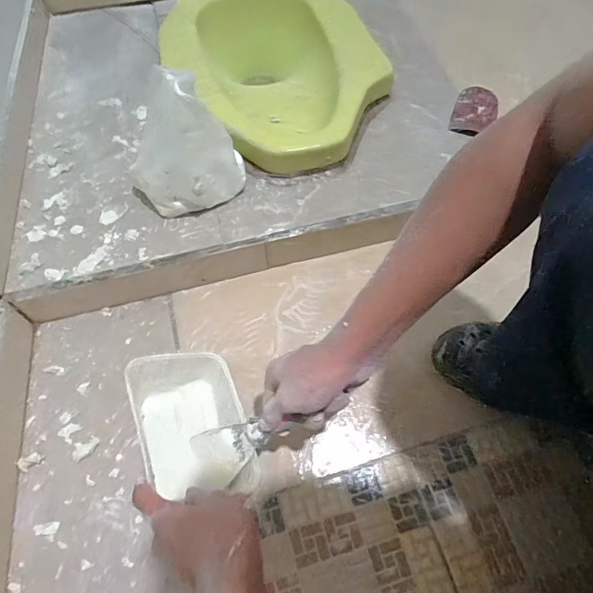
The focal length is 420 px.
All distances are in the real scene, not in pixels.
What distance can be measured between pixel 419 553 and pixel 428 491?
2.69 inches

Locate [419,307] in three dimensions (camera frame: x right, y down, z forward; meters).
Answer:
(0.111, 0.010, 0.380)

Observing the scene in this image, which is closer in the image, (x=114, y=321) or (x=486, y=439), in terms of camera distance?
(x=486, y=439)

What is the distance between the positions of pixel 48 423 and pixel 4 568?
0.157 metres

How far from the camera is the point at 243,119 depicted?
646 millimetres

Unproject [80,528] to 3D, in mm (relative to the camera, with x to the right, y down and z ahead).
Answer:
(-252, 271, 495)

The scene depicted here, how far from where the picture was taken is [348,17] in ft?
2.354

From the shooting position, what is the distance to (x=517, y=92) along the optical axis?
3.312ft

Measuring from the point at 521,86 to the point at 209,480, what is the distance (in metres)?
1.065

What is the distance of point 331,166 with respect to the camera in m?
0.636

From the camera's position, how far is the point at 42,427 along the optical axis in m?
0.543

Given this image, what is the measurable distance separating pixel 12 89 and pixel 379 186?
1.943ft

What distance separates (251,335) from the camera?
2.009 ft

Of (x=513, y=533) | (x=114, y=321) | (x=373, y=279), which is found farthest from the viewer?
(x=114, y=321)

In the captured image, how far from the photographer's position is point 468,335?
1.854 ft

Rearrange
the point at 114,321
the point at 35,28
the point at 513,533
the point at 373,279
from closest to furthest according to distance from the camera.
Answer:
the point at 373,279 < the point at 513,533 < the point at 114,321 < the point at 35,28

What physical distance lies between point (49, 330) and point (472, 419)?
0.598m

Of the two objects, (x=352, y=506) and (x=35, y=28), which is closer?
(x=352, y=506)

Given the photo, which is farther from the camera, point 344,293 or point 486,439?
point 344,293

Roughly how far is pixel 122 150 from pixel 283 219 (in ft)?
0.933

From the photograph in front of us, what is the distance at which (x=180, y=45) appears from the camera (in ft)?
2.224

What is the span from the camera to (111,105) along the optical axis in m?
0.716

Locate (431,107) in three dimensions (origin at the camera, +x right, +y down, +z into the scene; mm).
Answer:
(230, -322, 720)
